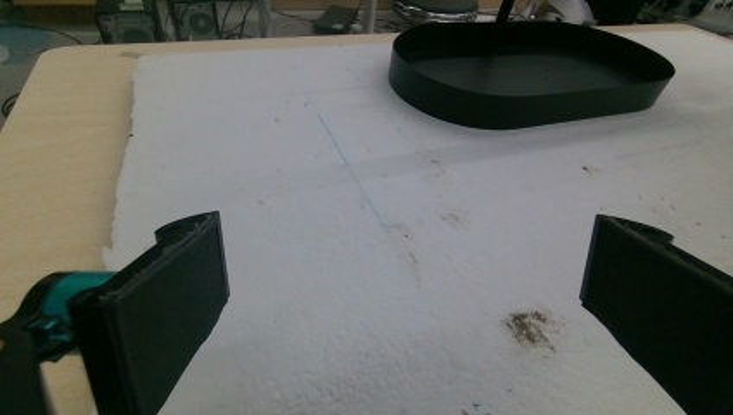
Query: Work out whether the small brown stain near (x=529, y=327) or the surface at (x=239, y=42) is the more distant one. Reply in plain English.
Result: Of the small brown stain near (x=529, y=327) and the surface at (x=239, y=42), the one sitting further away is the surface at (x=239, y=42).
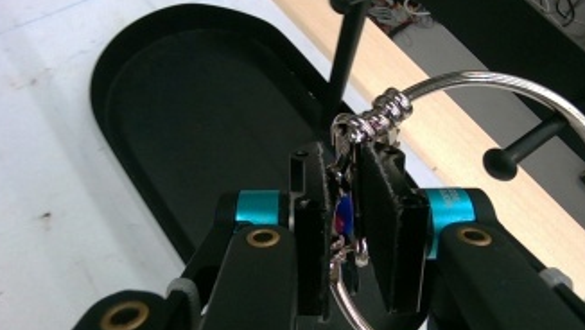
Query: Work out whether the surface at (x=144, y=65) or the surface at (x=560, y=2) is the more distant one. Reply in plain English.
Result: Of the surface at (x=144, y=65) and the surface at (x=560, y=2), the one sitting further away is the surface at (x=560, y=2).
